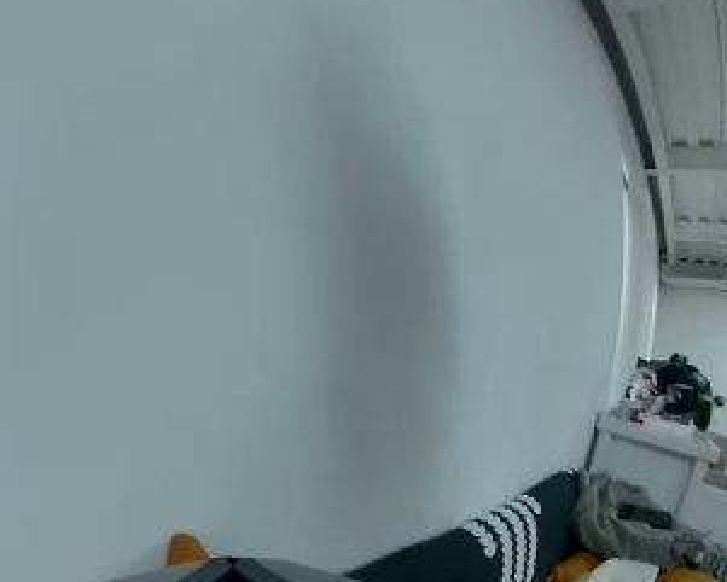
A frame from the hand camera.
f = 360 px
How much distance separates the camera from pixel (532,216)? Estimated at 72.5 cm.
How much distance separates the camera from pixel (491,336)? Estimated at 59.5 cm.
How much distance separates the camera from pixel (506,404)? Estimated at 65.9 cm.
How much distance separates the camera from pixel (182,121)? Estimated at 23.8 cm.
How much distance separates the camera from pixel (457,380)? Estimated at 52.0 cm.
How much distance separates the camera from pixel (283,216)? Estimated at 30.2 cm.
